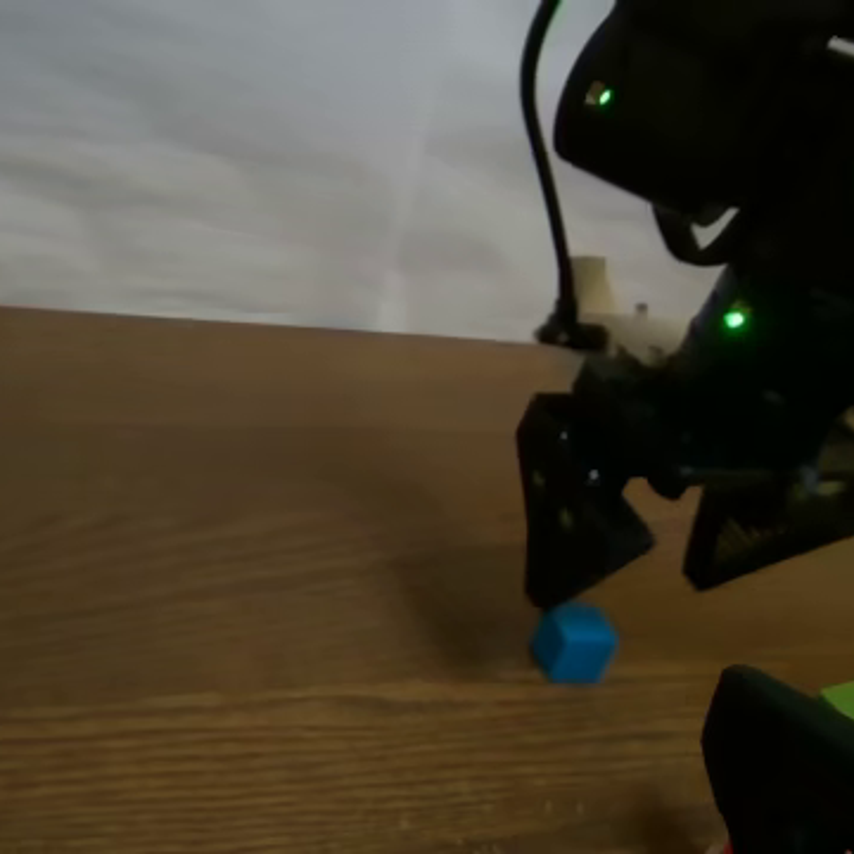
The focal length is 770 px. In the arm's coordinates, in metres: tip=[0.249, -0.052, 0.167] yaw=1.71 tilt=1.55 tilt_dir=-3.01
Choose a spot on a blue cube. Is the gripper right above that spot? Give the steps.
Blue cube: pixel (572, 636)
Where the gripper would land: below the image
Gap right in the image ≈ 0.126 m
Gap up in the image ≈ 0.199 m
Image right, in the arm's axes = (cos(yaw), sin(yaw)) = (cos(1.71), sin(1.71)) = (-0.139, 0.990)
Image up, in the arm's axes = (-sin(yaw), cos(yaw)) = (-0.990, -0.139)
Move = gap right * image right + gap up * image up = 0.126 * (-0.139, 0.990) + 0.199 * (-0.990, -0.139) = (-0.215, 0.097) m
Target = tip + move = (0.249, -0.052) + (-0.215, 0.097) = (0.034, 0.045) m
Distance to move = sqrt((-0.215)^2 + 0.097^2) = 0.236 m
Lined up (within 0.02 m)? 0.236 >= 0.02, so no
